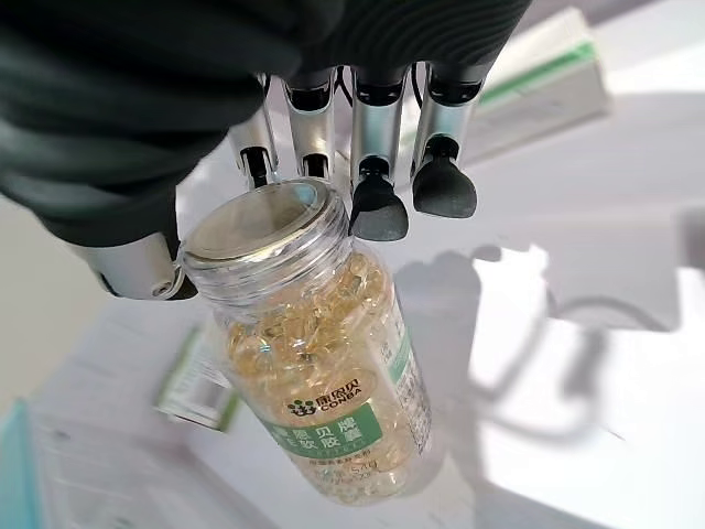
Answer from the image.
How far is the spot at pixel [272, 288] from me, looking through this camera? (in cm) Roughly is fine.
It's 7 centimeters away.

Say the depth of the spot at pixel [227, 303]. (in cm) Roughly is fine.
Around 8 centimeters.

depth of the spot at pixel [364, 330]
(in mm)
That's 77 millimeters.

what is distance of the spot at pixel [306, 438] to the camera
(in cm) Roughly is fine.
The camera is 8 centimeters from the spot at pixel [306, 438].

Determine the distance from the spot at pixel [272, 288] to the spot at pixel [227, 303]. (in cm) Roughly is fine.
Just about 1 centimeter.

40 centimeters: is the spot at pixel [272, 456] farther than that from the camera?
nope

